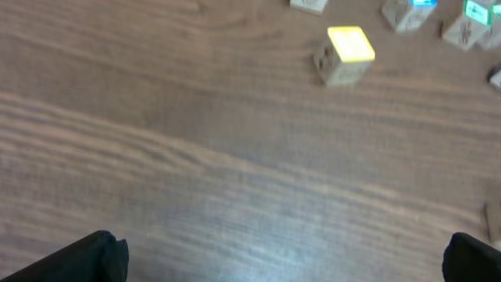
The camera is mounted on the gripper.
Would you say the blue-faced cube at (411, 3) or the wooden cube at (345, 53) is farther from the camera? The blue-faced cube is deeper.
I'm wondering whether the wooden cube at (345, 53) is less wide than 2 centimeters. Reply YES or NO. NO
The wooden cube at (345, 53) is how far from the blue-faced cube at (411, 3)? Just about 11 centimeters.
